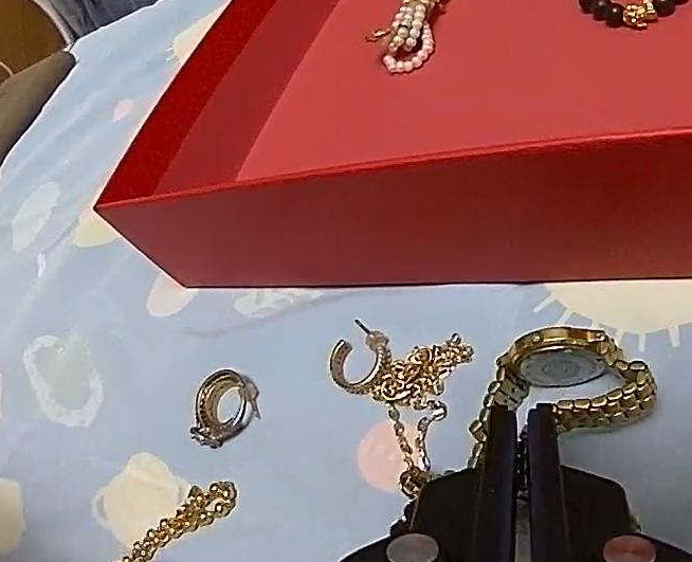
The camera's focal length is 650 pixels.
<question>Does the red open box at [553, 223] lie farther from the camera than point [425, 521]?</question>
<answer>yes</answer>
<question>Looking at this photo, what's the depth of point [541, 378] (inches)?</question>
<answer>5.8</answer>
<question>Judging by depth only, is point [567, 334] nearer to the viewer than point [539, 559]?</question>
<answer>no</answer>
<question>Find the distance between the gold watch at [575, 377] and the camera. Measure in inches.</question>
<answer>5.6</answer>
